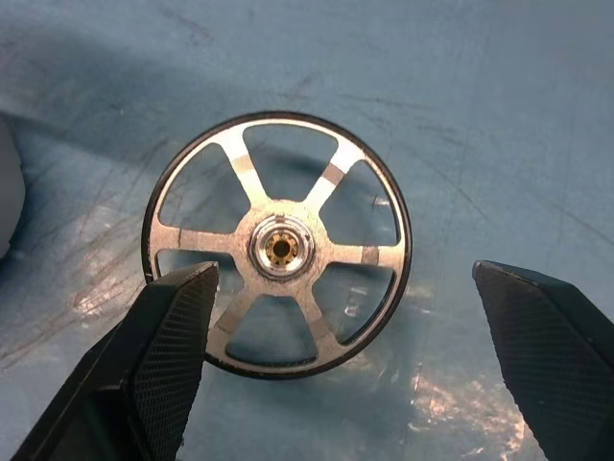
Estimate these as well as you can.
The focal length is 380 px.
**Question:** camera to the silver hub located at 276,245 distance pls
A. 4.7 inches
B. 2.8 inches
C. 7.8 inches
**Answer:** A

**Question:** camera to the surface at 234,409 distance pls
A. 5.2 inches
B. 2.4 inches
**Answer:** A

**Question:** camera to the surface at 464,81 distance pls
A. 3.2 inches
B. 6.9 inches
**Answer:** B

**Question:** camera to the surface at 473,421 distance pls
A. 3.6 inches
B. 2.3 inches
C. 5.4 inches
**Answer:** C

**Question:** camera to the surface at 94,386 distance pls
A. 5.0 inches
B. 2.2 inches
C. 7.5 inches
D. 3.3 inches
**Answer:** B

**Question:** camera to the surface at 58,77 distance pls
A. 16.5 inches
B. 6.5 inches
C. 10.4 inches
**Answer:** B

